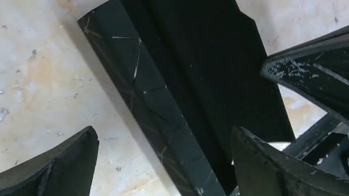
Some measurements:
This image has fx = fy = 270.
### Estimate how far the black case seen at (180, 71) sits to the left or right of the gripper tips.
Right: 0.5 inches

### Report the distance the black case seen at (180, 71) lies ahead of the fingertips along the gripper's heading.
About 2.7 inches

